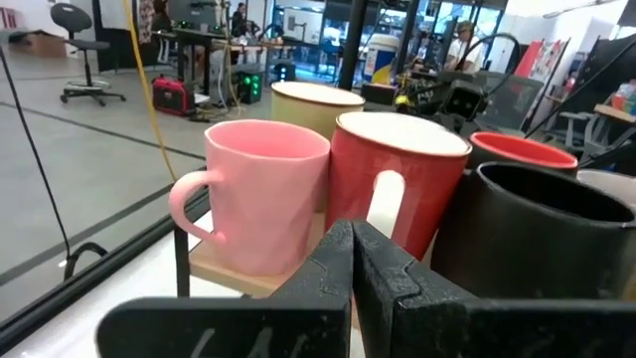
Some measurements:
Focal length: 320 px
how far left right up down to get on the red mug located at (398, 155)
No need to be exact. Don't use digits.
right by four centimetres / up by one centimetre
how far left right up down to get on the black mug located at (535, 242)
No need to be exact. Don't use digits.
right by ten centimetres / down by three centimetres
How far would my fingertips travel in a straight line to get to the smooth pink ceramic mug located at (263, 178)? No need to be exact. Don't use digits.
eleven centimetres
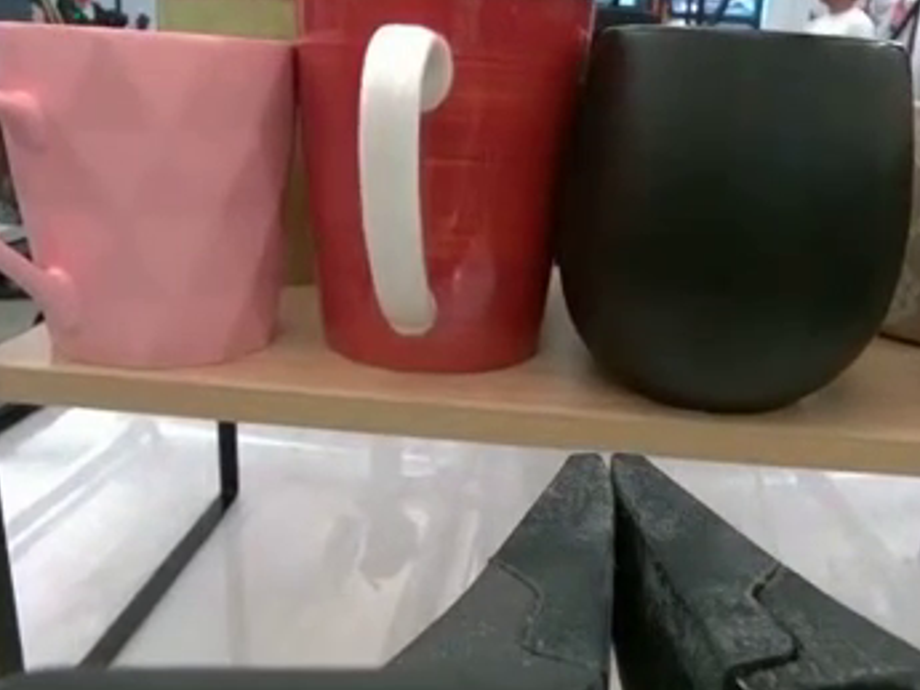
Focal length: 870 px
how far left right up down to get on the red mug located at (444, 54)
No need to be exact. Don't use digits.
left by three centimetres / up by five centimetres
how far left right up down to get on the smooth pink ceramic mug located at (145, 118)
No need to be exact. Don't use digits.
left by twelve centimetres / up by four centimetres
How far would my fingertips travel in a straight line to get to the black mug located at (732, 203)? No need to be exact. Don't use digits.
fourteen centimetres
